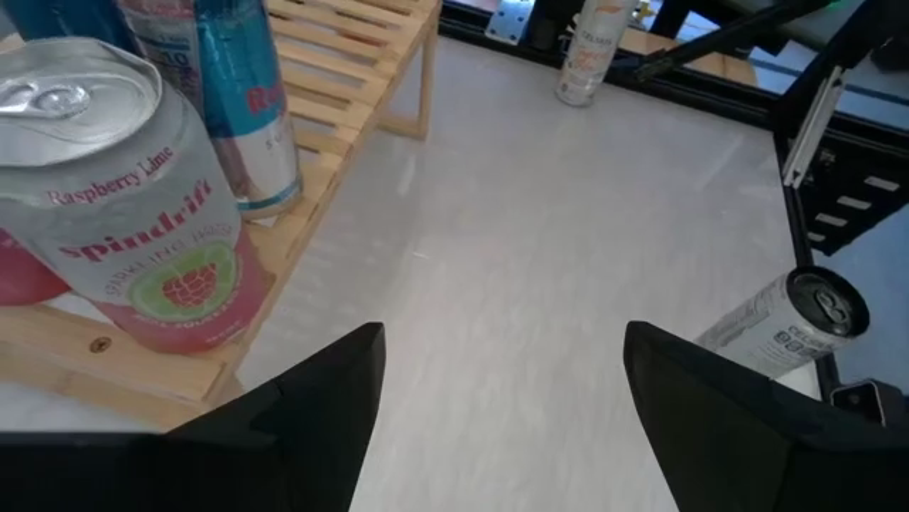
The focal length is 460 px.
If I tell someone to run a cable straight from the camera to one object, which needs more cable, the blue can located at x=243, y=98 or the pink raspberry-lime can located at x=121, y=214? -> The blue can
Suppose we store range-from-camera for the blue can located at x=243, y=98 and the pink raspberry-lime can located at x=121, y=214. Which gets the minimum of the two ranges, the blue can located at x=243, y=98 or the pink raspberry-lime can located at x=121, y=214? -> The pink raspberry-lime can
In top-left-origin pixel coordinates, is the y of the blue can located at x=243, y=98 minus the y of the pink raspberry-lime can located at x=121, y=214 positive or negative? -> Negative
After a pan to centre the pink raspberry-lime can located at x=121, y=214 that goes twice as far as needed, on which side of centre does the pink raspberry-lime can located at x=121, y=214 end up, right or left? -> Right
